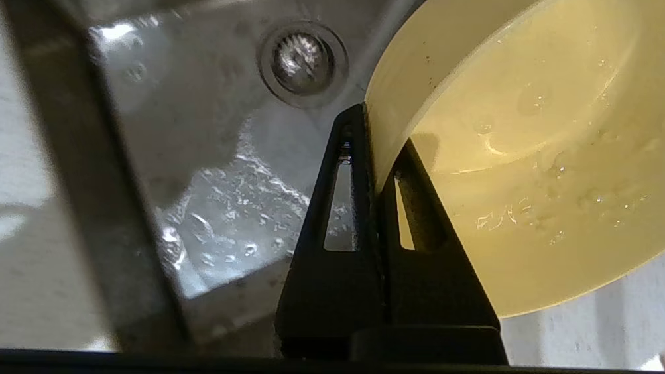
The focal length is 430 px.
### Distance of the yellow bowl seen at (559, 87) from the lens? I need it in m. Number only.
0.169

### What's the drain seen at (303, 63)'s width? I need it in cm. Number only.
11.4

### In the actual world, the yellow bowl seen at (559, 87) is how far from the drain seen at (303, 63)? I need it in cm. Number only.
41.6

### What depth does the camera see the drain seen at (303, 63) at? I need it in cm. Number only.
55.9

